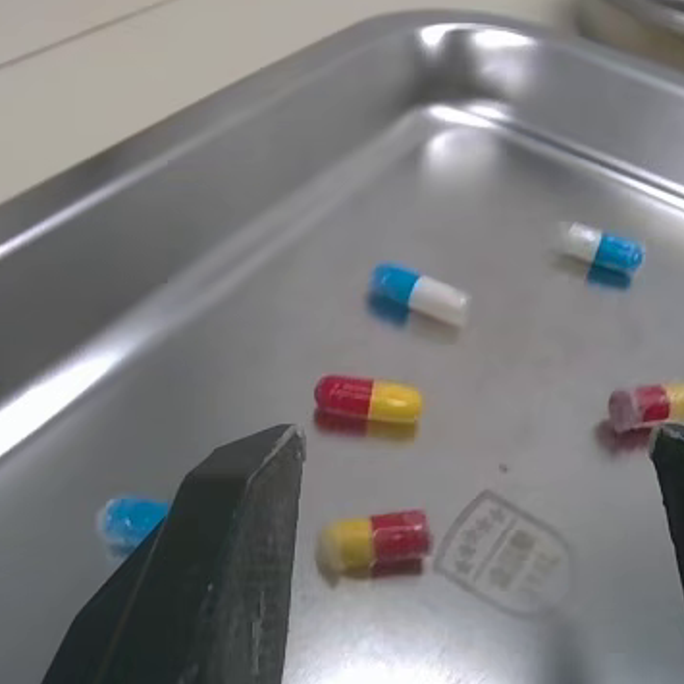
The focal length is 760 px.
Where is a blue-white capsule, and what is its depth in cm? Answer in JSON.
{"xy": [600, 249], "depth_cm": 18.5}
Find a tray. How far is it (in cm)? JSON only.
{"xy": [151, 309], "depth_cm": 15.6}
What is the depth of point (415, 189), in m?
0.201
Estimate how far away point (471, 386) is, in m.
0.156
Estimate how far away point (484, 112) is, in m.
0.225
